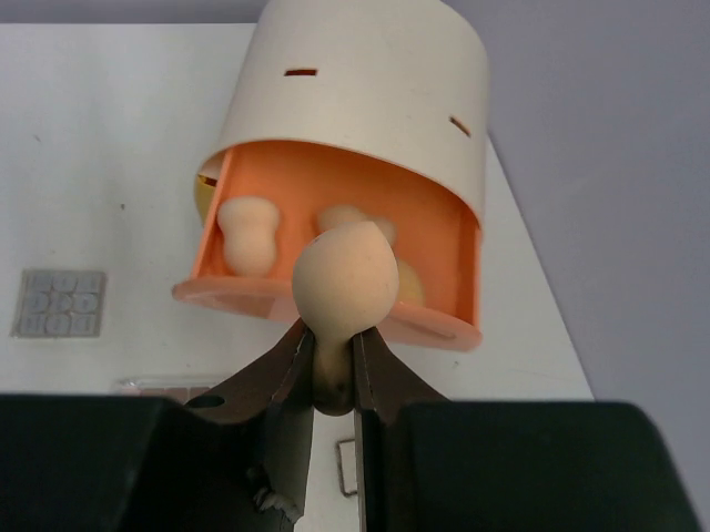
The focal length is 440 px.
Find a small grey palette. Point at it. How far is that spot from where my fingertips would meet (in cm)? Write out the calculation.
Where the fingertips would meet: at (337, 320), depth ≈ 14.9 cm
Small grey palette: at (60, 304), depth ≈ 41.2 cm
Ahead = object depth − fingertip depth = 41.2 − 14.9 = 26.3 cm
Right of the fingertips ≈ -27.6 cm
Down from the fingertips ≈ 1.4 cm
Straight-line distance = √(ahead² + right² + down²) = √(26.3² + (-27.6)² + 1.4²) = 38.1 cm
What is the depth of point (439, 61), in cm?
31.1
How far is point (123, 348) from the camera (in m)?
0.42
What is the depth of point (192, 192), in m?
0.49
